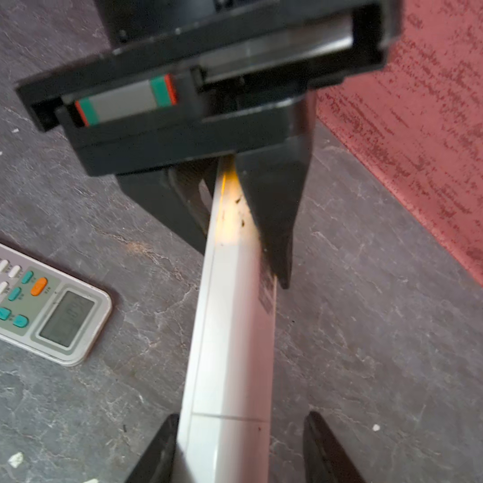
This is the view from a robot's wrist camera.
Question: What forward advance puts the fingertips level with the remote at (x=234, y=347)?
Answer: 1.0 centimeters

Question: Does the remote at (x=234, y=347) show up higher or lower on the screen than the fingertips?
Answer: higher

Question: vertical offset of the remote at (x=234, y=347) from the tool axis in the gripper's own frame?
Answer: up: 2.3 centimeters

